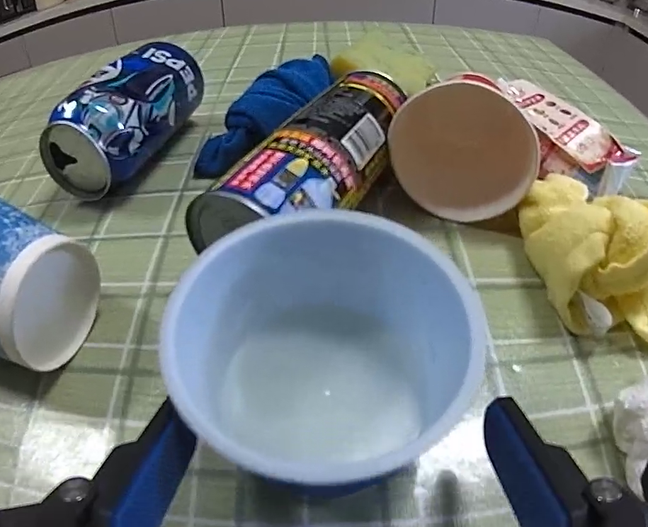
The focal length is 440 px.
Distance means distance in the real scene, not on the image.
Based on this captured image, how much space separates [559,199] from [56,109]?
0.261m

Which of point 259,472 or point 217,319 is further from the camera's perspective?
point 217,319

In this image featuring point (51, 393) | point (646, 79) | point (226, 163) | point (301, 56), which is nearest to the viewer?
point (51, 393)

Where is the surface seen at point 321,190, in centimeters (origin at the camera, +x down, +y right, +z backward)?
(-2.7, -0.1, -16.0)

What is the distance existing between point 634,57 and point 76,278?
6.552ft

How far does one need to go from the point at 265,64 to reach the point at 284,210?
0.923 ft

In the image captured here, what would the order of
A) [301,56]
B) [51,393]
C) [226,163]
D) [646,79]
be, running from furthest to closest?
[646,79]
[301,56]
[226,163]
[51,393]

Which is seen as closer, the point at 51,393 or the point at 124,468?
the point at 124,468

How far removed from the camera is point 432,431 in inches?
3.45

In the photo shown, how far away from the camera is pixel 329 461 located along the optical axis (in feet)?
0.426

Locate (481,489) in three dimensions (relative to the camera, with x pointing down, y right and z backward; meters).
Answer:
(0.074, 0.051, -0.121)

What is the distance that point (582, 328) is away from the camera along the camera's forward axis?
15.8 centimetres

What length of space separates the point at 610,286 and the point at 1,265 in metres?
0.230

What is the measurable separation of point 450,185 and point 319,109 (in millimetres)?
73

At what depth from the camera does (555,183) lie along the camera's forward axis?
0.186 metres

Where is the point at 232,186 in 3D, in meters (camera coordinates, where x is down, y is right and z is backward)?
(-0.027, -0.032, -0.147)

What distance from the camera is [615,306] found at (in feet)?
0.517

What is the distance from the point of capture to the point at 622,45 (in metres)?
1.350

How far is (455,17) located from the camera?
1403 millimetres

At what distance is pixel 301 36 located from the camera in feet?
1.426

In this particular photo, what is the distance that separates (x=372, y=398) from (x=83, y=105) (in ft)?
0.662

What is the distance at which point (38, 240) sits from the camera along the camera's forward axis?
13.0cm
